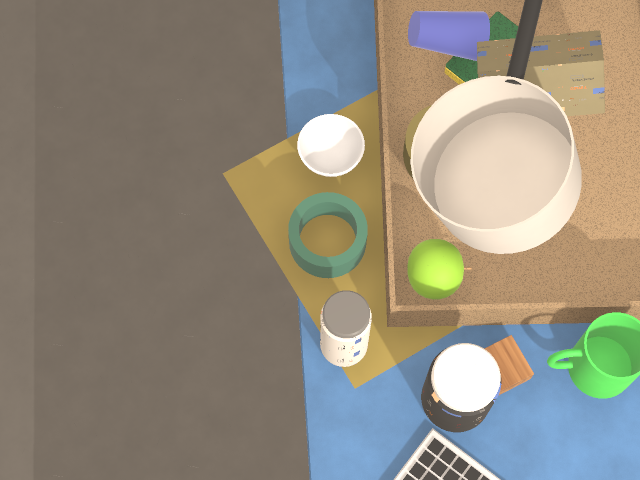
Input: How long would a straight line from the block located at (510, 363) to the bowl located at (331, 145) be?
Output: 1.3 feet
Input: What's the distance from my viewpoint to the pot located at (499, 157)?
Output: 5.5 feet
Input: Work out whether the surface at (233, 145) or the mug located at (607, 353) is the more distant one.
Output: the surface at (233, 145)
